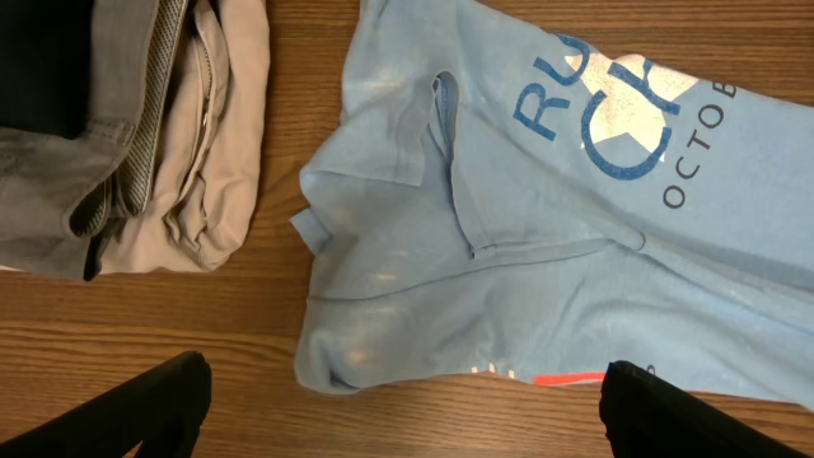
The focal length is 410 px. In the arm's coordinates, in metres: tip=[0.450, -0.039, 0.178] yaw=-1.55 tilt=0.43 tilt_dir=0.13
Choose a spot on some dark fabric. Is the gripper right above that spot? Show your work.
Dark fabric: at (43, 24)
Where the gripper would land: (420, 271)
Offset right in the image ≈ -0.155 m
Offset up in the image ≈ 0.115 m
Image right, in the arm's axes = (cos(yaw), sin(yaw)) = (cos(-1.55), sin(-1.55)) = (0.021, -1.000)
Image up, in the arm's axes = (-sin(yaw), cos(yaw)) = (1.000, 0.021)
Move = offset right · image right + offset up · image up = -0.155 · (0.021, -1.000) + 0.115 · (1.000, 0.021) = (0.112, 0.157) m
New position = tip + move = (0.450, -0.039) + (0.112, 0.157) = (0.562, 0.118) m
Length of the move = √(0.112² + 0.157²) = 0.193 m
Lined up (within 0.02 m)? 0.193 ≥ 0.02, so no
